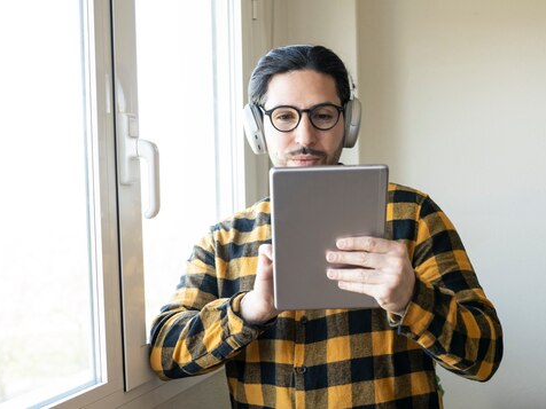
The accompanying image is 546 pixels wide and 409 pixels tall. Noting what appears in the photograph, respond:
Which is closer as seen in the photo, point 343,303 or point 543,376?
point 343,303

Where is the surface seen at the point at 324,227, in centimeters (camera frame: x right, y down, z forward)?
(7, 3, 95)

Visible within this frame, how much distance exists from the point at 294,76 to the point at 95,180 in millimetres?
399

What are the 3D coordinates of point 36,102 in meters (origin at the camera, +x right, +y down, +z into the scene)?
(-0.37, -0.16, 1.10)

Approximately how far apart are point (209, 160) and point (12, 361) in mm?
847

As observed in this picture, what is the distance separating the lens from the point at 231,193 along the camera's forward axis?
1.87 metres

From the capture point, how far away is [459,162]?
2.13 m

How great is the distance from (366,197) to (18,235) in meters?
0.53

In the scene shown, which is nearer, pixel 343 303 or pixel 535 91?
pixel 343 303

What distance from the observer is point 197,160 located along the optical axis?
171cm

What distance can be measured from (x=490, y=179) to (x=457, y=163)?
4.4 inches

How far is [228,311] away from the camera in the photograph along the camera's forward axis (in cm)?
115

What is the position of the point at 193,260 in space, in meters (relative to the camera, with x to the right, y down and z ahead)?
(-0.15, 0.11, 1.33)

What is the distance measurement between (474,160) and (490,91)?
218 mm

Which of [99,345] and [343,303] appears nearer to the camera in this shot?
[343,303]

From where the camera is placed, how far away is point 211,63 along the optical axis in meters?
1.81

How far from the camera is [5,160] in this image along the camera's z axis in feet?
3.37

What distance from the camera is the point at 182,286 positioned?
51.8 inches

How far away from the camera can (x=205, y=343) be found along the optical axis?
1.18 metres

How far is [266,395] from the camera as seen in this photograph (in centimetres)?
122

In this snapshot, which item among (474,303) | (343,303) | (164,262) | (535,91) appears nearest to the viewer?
(343,303)

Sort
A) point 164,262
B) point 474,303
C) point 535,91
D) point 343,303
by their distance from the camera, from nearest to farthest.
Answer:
point 343,303 < point 474,303 < point 164,262 < point 535,91

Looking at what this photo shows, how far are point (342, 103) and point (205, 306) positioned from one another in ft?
1.47
